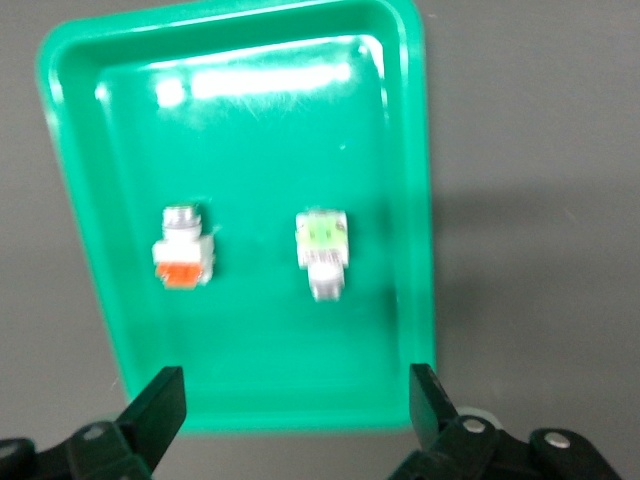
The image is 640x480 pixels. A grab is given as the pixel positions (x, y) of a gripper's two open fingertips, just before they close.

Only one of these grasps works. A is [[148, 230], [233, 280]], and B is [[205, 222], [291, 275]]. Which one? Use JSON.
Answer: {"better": "A", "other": "finger_hits_object"}

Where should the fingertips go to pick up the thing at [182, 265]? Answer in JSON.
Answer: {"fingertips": [[155, 240], [224, 240]]}

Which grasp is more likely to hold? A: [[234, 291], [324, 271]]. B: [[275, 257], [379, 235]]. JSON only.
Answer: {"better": "B", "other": "finger_hits_object"}

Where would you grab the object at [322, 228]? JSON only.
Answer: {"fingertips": [[290, 253], [361, 250]]}

